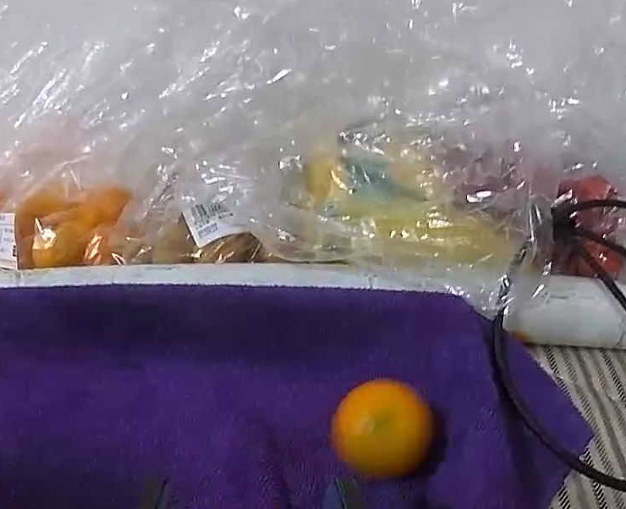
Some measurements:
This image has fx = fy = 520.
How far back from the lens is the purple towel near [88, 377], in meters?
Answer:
0.217 meters
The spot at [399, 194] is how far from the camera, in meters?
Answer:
0.239 meters
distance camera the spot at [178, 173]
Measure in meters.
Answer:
0.292 meters
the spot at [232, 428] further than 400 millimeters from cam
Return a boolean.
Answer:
False
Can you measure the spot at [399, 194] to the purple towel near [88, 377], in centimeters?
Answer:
16.6 centimeters
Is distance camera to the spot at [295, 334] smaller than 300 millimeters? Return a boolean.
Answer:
True
